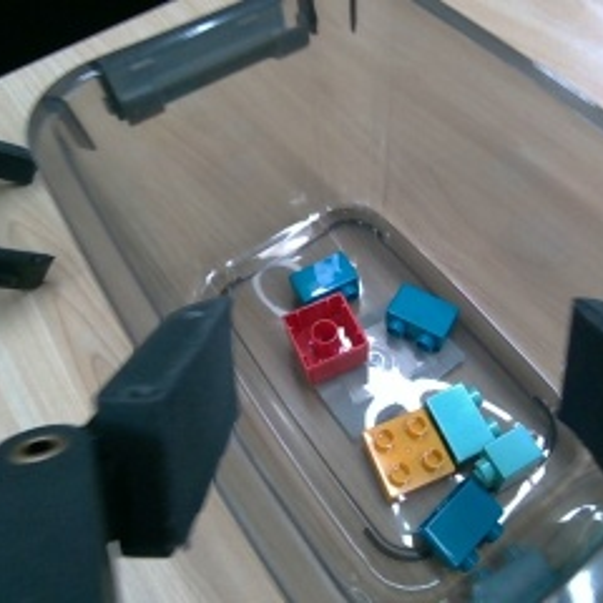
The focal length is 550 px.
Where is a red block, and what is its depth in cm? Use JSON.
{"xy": [322, 340], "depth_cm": 26.4}
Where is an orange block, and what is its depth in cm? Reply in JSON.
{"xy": [408, 450], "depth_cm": 24.1}
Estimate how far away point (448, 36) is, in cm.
21.5
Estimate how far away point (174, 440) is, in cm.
7.1
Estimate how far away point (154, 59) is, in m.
0.219
